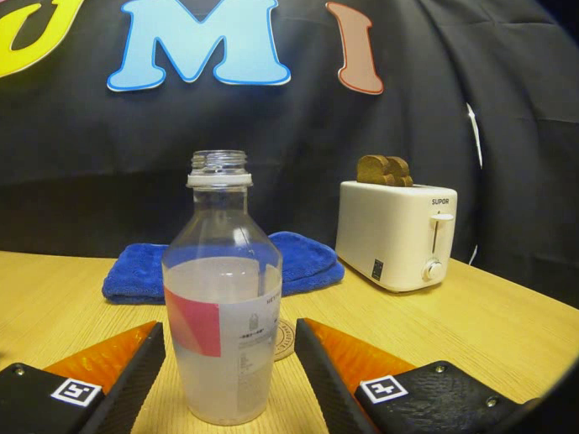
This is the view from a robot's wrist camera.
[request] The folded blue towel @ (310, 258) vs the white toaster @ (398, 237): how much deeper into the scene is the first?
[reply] 67 mm
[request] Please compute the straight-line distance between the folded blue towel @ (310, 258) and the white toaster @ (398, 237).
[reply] 140 mm
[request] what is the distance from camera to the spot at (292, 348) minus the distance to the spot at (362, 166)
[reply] -217 mm
